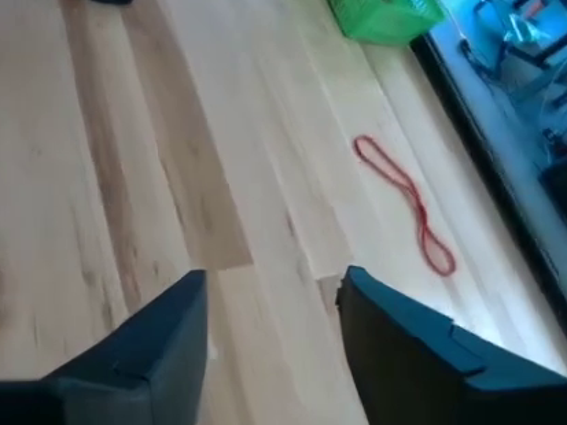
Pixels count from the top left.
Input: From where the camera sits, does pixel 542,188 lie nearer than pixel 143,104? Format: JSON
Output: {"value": false}
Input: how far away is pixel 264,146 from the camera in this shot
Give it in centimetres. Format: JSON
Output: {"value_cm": 33.9}
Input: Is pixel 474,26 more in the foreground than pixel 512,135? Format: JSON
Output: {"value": false}
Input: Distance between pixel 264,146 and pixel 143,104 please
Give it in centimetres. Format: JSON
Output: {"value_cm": 9.5}
